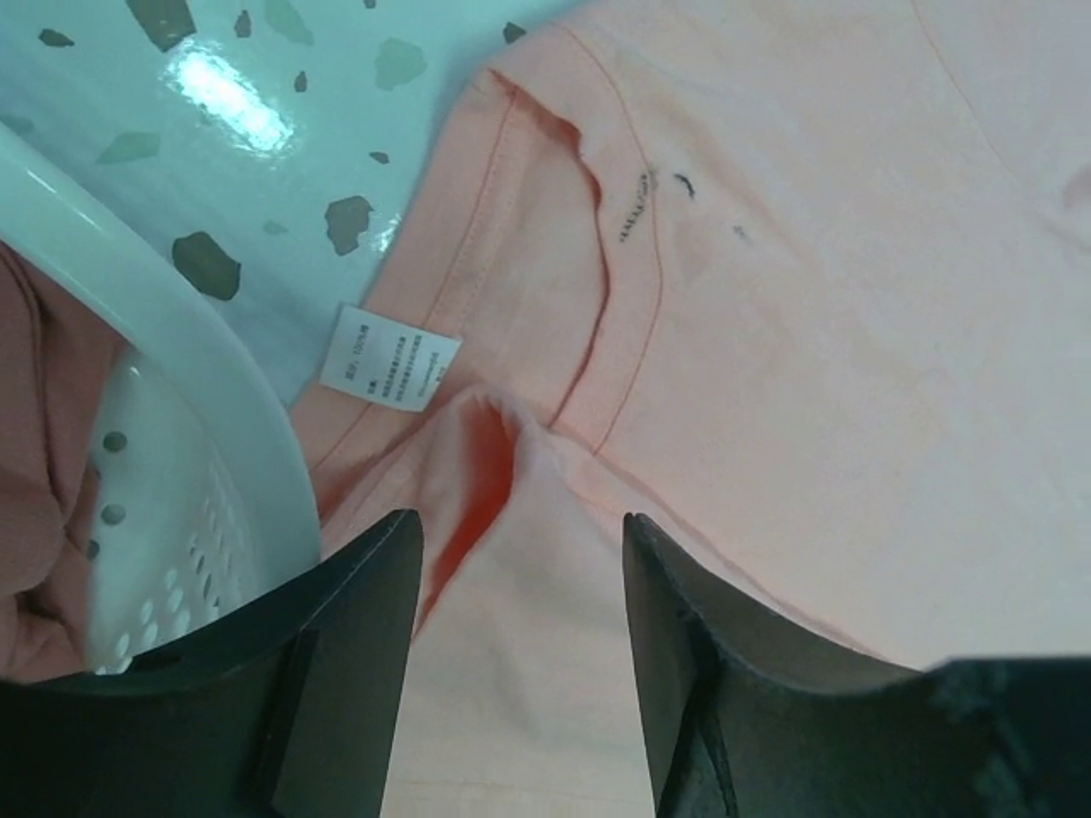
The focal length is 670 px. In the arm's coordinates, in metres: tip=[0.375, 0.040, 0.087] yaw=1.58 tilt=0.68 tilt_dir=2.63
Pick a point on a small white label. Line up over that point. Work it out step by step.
Small white label: at (384, 362)
Spot straight below the gripper: (444, 437)
Offset right in the picture ≈ -0.017 m
Offset up in the picture ≈ 0.024 m
Picture right, in the arm's axes = (cos(yaw), sin(yaw)) = (cos(1.58), sin(1.58)) = (-0.009, 1.000)
Picture up, in the arm's axes = (-sin(yaw), cos(yaw)) = (-1.000, -0.009)
Move = offset right · picture right + offset up · picture up = -0.017 · (-0.009, 1.000) + 0.024 · (-1.000, -0.009) = (-0.024, -0.017) m
Goal = tip + move = (0.375, 0.040) + (-0.024, -0.017) = (0.351, 0.023) m
Length of the move = √((-0.024)² + (-0.017)²) = 0.029 m
Lined up already (within 0.02 m)? 0.029 ≥ 0.02, so no
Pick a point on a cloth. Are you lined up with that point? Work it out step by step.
Cloth: at (752, 256)
Spot straight below the gripper: (444, 437)
Offset right in the picture ≈ 0.117 m
Offset up in the picture ≈ 0.056 m
Picture right, in the arm's axes = (cos(yaw), sin(yaw)) = (cos(1.58), sin(1.58)) = (-0.009, 1.000)
Picture up, in the arm's axes = (-sin(yaw), cos(yaw)) = (-1.000, -0.009)
Move = offset right · picture right + offset up · picture up = 0.117 · (-0.009, 1.000) + 0.056 · (-1.000, -0.009) = (-0.057, 0.116) m
Goal = tip + move = (0.375, 0.040) + (-0.057, 0.116) = (0.318, 0.156) m
Length of the move = √((-0.057)² + 0.116²) = 0.129 m
Lined up (within 0.02 m)? 0.129 ≥ 0.02, so no
